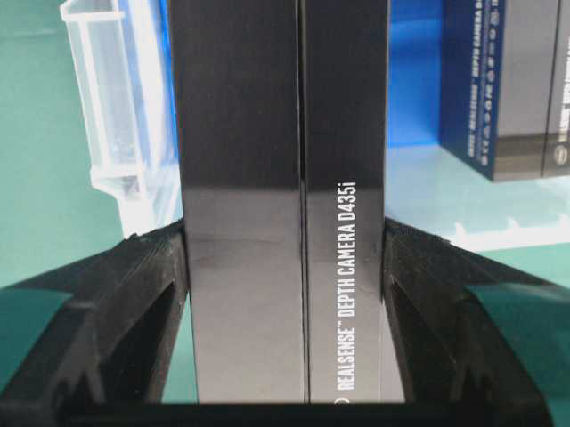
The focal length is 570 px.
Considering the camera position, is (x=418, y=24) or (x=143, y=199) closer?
(x=143, y=199)

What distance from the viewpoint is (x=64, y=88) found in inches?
15.58

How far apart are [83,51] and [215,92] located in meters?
0.135

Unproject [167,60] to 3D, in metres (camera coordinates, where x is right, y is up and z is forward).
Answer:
(-0.072, 0.099, 0.376)

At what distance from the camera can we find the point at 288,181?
147mm

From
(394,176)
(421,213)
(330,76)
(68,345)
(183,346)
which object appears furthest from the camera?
(183,346)

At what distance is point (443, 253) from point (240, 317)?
0.059 meters

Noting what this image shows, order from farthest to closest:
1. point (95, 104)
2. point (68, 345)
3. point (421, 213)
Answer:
point (421, 213)
point (95, 104)
point (68, 345)

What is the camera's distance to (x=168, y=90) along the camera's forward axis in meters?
0.371

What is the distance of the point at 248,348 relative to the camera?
6.26 inches

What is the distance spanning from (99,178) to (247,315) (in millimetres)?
140

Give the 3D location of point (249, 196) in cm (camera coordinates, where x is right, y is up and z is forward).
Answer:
(-0.7, 0.3, 14.8)

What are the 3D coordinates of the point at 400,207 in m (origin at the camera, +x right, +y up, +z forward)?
(0.075, 0.001, 0.341)

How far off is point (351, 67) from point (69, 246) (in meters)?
0.355

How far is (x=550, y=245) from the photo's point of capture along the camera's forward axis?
0.492 m

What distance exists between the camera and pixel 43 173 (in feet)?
1.363

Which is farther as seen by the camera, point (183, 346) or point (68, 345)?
point (183, 346)

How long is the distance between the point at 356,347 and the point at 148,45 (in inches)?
8.30

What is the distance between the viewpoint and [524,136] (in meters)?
0.332

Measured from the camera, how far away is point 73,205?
427mm

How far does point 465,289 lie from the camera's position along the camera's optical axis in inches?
4.11

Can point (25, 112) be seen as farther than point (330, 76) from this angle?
Yes

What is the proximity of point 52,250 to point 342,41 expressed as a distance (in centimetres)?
36.2
